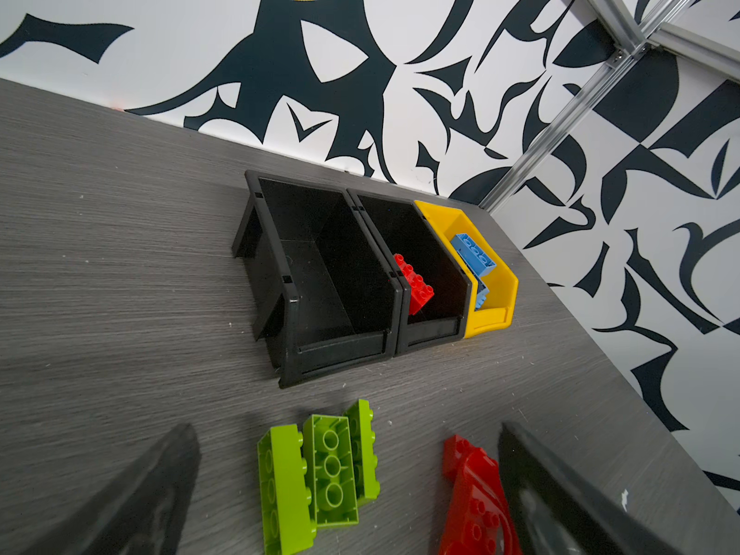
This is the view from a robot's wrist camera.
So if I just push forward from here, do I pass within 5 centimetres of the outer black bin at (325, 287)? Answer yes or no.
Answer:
No.
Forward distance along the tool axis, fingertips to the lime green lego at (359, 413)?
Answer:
10.8 centimetres.
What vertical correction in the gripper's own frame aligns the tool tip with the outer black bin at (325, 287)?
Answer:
9.5 centimetres down.
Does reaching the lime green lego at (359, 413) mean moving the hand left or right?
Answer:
Right.
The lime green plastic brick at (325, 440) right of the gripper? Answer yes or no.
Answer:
No.
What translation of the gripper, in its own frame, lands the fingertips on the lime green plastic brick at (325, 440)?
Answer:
1.2 centimetres to the left, 12.9 centimetres down and 9.3 centimetres forward.
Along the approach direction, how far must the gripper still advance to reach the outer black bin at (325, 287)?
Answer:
25.0 centimetres.
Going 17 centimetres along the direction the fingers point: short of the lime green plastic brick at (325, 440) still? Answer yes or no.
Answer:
No.
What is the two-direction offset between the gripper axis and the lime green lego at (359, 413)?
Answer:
1.4 centimetres to the right and 12.0 centimetres down.
